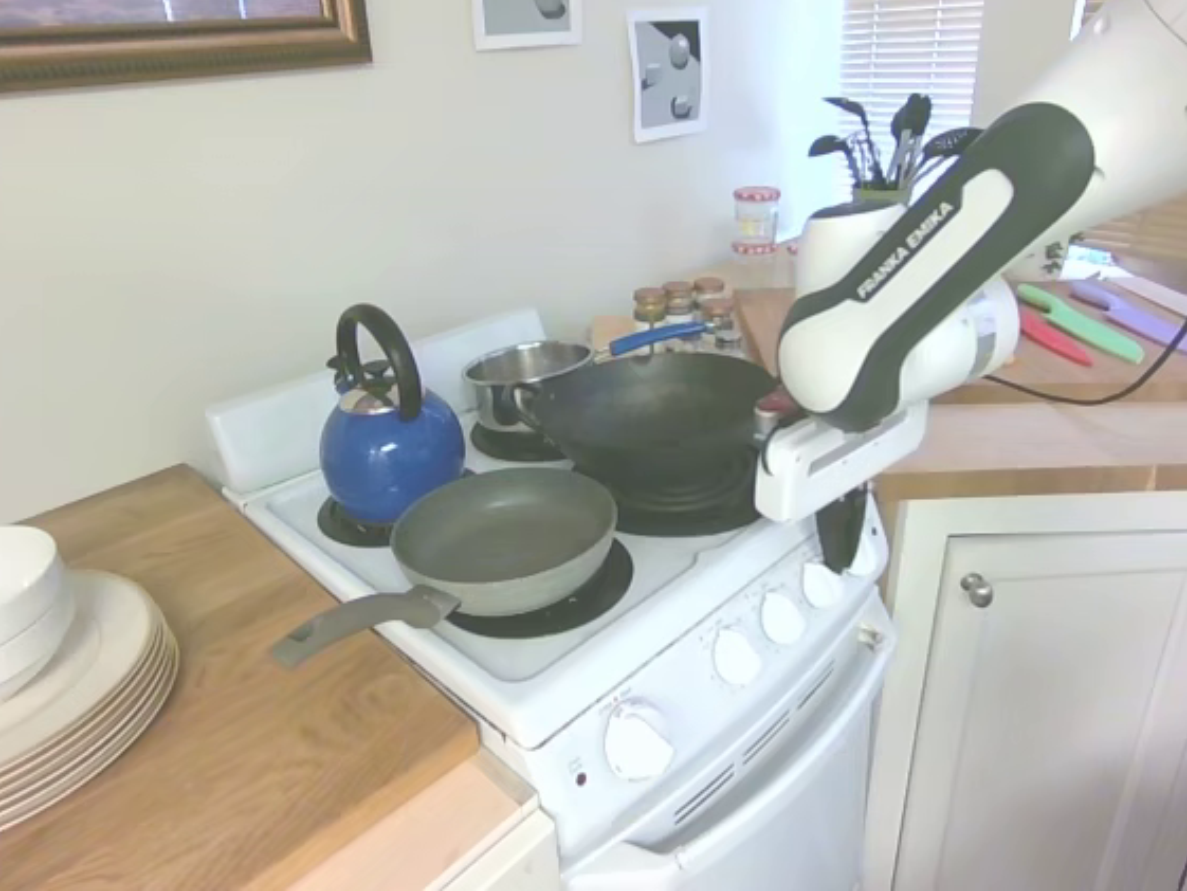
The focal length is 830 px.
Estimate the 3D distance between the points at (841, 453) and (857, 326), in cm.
22.1
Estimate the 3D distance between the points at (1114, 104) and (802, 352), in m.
0.221
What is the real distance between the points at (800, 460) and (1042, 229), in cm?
28.9
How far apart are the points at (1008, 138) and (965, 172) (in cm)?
2.7
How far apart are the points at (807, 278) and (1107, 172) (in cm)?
26.3
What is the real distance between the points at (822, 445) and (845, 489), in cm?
6.7
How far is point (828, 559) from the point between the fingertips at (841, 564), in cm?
1.3
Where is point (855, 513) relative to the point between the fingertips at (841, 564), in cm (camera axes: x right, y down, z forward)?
0.3, -5.3, -3.0
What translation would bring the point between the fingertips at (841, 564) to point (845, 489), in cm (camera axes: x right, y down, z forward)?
-1.8, -7.9, -6.2
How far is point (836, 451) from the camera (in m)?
0.714
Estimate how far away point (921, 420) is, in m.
0.769
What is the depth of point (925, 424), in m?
0.773
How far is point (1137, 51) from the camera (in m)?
0.395
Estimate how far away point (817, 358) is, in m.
0.554
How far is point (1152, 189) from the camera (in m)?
0.420
